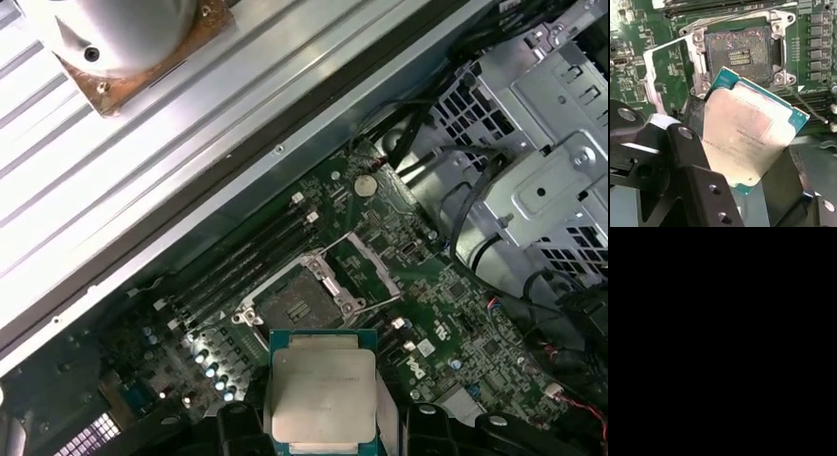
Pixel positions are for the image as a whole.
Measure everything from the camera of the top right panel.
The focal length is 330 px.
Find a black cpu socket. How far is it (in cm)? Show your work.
Position in the image: (737, 47)
Edges: (708, 60), (771, 53)
Size in pixels = sqrt((771 - 708)^2 + (60 - 53)^2) = 63 px
Physical size ≈ 5.8 cm
Distance = focal length * physical size / size in pixels = 330 * 5.8 / 63 = 30.4 cm
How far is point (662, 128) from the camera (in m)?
0.119
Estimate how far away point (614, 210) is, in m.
0.283
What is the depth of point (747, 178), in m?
0.159
